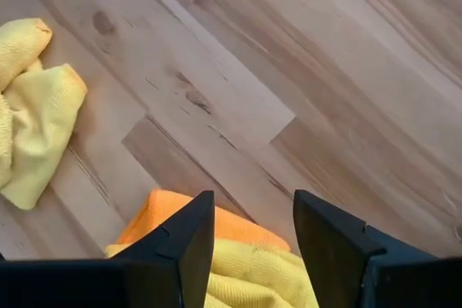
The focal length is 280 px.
What vertical correction in the tool frame aligns the tool tip with the orange towel @ (235,229), in cm? Tell me briefly.
Should be 8.0 centimeters down.
What is the cloth @ (18,99)'s position relative to the fingertips, in the tool frame, in cm? Reply in plain English.
Should be 21.8 centimeters to the left, 1.2 centimeters up and 17.2 centimeters forward.
Could you tell me how far to the left or right the orange towel @ (235,229) is from the fingers, in cm? Tell me briefly.
Looks like 0.8 centimeters to the left.
Robot, how far forward along the approach axis is the orange towel @ (235,229) from your fingertips, in cm? Tell me briefly.
About 9.3 centimeters.
